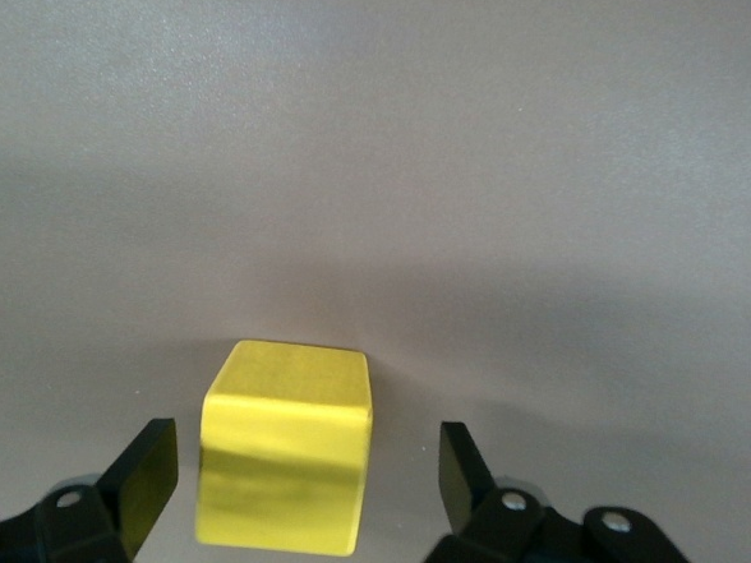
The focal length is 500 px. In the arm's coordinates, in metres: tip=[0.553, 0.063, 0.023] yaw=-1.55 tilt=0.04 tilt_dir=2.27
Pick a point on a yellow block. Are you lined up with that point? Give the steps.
Yellow block: at (285, 461)
Where the gripper would land: (312, 438)
Gap right in the image ≈ -0.006 m
Gap up in the image ≈ 0.005 m, ignoring height (the point only appears below the landing spot because of the viewpoint)
Image right, in the arm's axes = (cos(yaw), sin(yaw)) = (cos(-1.55), sin(-1.55)) = (0.021, -1.000)
Image up, in the arm's axes = (-sin(yaw), cos(yaw)) = (1.000, 0.021)
Move = gap right × image right + gap up × image up = -0.006 × (0.021, -1.000) + 0.005 × (1.000, 0.021) = (0.005, 0.006) m
Goal = tip + move = (0.553, 0.063) + (0.005, 0.006) = (0.558, 0.069) m
Distance to move = √(0.005² + 0.006²) = 0.008 m
Lined up (within 0.02 m)? 0.008 < 0.02, so yes
